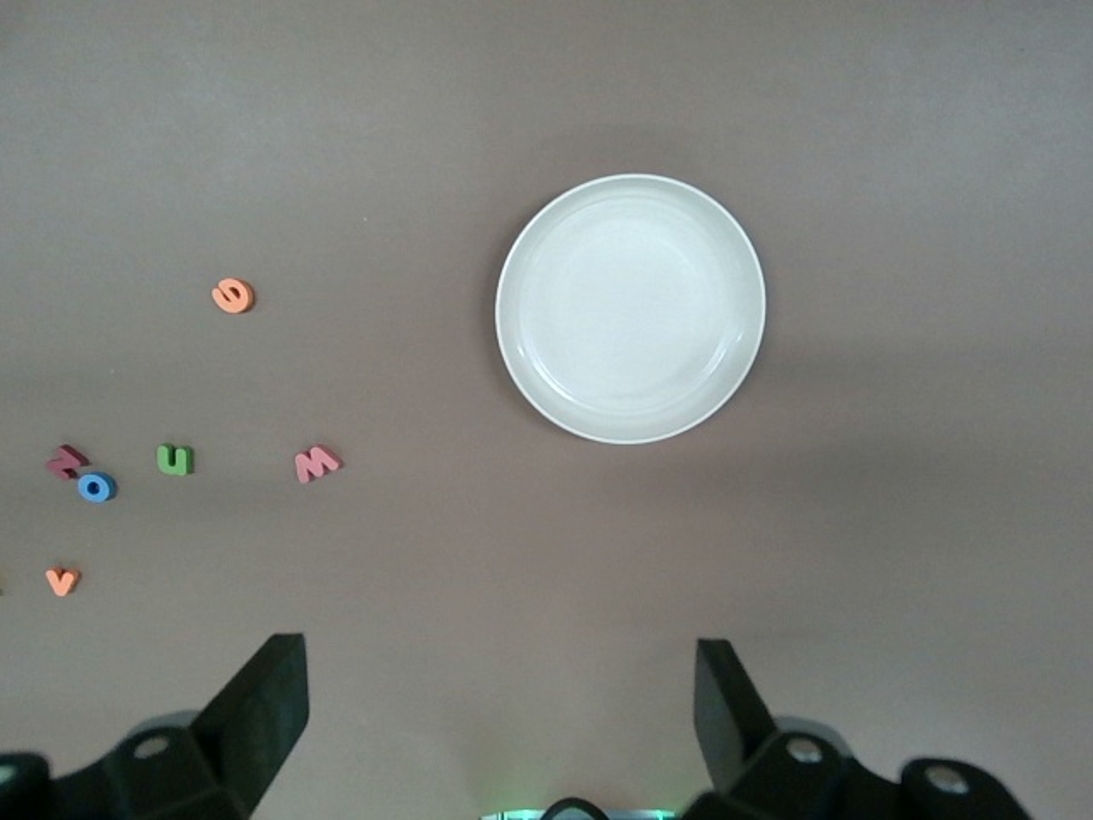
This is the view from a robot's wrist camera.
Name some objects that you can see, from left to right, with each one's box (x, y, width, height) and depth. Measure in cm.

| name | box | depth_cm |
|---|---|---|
| orange letter | [46, 567, 34, 31] | 56.5 |
| blue letter O | [77, 472, 39, 32] | 54.7 |
| orange letter | [212, 278, 42, 36] | 49.9 |
| white plate | [495, 174, 270, 270] | 50.3 |

